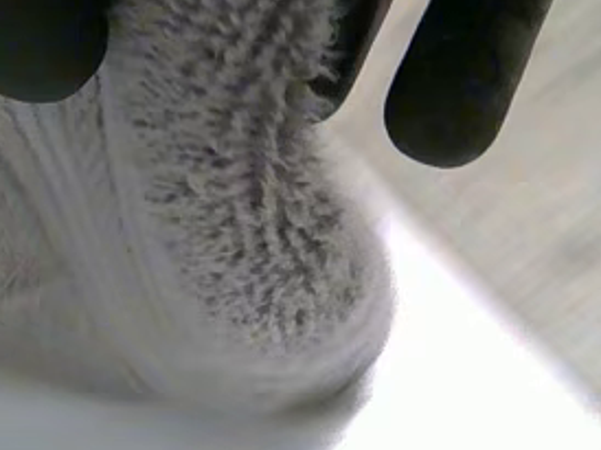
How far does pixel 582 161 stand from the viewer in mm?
603

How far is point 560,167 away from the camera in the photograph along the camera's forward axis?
61.0 cm

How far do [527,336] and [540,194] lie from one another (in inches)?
3.87

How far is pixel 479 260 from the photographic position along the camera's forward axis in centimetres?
64.1

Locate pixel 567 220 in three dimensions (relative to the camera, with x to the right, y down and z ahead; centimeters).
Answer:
(17.5, -0.5, 61.1)

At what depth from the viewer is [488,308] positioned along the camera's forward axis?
2.079 feet

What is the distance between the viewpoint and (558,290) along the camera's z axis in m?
0.618

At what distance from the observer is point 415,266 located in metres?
0.617

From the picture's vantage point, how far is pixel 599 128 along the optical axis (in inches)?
23.45

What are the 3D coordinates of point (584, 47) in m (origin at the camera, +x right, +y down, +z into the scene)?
(0.186, -0.119, 0.596)

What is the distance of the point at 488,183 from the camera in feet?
2.077

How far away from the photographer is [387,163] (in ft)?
2.192

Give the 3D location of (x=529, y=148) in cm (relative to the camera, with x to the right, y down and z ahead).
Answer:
(15.5, -5.4, 61.8)

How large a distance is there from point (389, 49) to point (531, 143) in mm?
126
